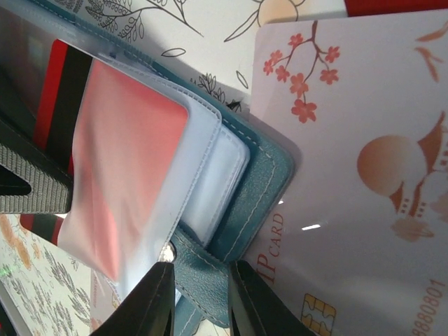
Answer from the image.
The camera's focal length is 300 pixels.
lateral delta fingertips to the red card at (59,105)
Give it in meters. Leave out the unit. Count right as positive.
-0.054
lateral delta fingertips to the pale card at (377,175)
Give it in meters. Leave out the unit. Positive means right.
+0.038
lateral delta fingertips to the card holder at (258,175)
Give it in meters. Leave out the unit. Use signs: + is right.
+0.014
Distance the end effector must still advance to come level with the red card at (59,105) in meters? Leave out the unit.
0.036
